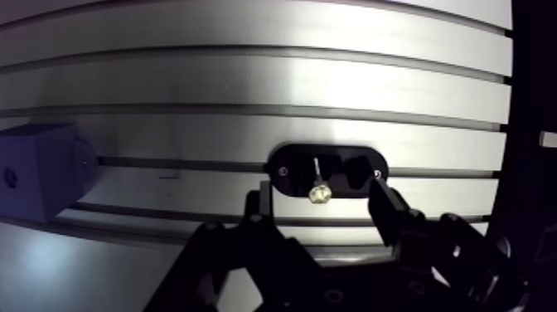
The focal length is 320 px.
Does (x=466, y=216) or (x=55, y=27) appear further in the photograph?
(x=466, y=216)

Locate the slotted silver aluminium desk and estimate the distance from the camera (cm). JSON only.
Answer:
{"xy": [248, 74], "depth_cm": 25.6}

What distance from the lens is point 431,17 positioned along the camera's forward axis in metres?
0.24

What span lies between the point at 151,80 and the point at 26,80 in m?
0.15

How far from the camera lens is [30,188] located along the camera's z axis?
0.696 feet

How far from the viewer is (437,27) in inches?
9.46

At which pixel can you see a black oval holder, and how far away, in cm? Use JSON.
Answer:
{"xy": [290, 170], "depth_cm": 26.3}

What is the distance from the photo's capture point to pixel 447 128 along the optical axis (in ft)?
0.86

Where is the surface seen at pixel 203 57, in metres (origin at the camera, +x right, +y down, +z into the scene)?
(-0.053, -0.085, 0.253)

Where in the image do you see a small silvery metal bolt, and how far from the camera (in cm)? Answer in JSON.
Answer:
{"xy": [317, 184], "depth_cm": 22.9}

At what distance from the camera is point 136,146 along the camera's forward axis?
0.896ft

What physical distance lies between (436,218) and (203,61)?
267 millimetres

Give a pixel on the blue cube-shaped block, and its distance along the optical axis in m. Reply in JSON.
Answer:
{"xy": [38, 170], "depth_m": 0.211}

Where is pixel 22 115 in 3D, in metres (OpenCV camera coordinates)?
(-0.269, -0.048, 0.273)

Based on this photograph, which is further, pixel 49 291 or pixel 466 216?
pixel 49 291

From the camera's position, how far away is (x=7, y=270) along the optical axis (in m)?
0.31

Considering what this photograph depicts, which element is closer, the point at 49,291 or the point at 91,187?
the point at 91,187

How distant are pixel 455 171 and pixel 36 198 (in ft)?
1.27

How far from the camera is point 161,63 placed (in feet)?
0.84

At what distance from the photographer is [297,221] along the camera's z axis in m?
0.29

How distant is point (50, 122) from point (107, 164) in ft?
0.26
